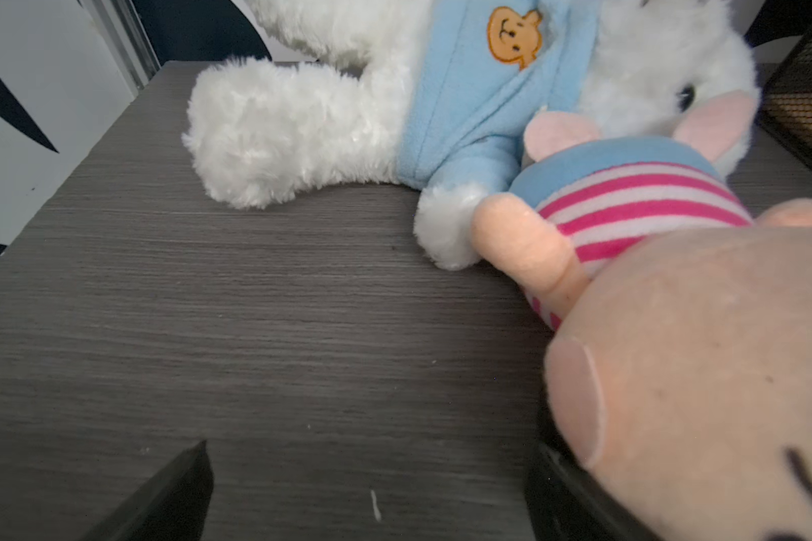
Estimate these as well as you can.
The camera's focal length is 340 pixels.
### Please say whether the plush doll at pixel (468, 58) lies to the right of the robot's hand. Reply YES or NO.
YES

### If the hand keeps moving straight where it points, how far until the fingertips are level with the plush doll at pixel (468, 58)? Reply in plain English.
The forward distance from the fingertips along the gripper's pointing direction to the plush doll at pixel (468, 58) is 13.0 cm.

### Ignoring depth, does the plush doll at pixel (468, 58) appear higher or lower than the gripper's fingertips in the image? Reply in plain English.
The plush doll at pixel (468, 58) is higher in the image.

